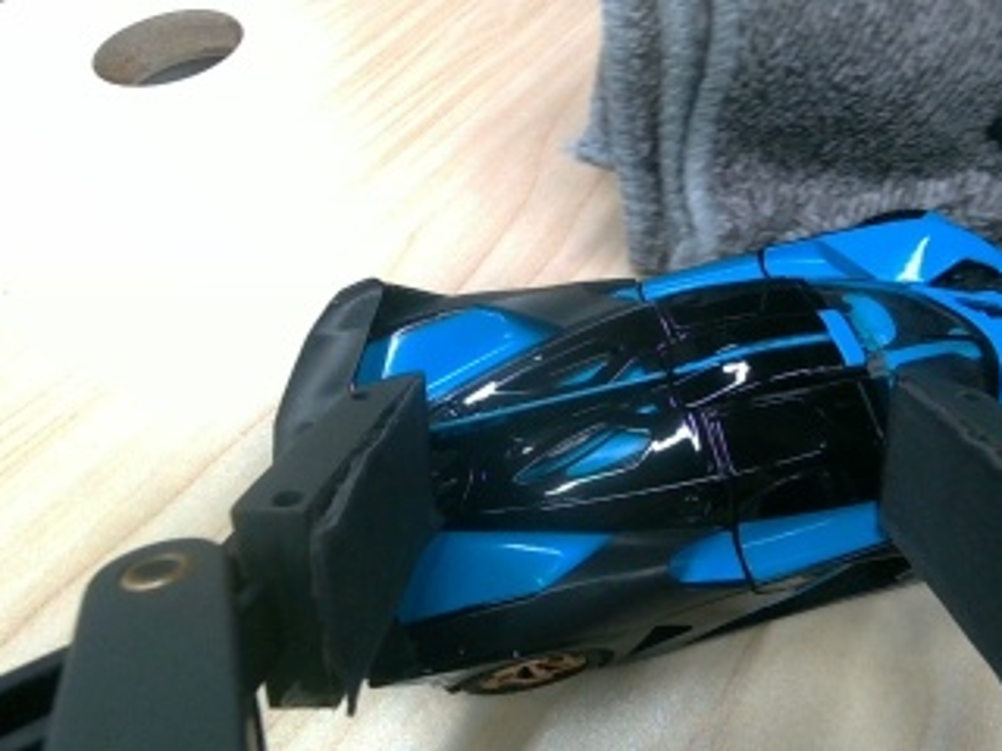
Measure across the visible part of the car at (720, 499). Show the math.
Real span ≈ 6.3 cm
Edge pixels: (693, 269), (736, 626)
Apparent span = √((736 − 693)² + (626 − 269)²) = 360 px
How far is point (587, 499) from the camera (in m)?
0.09
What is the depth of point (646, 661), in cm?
11.5
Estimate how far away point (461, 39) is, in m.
0.23
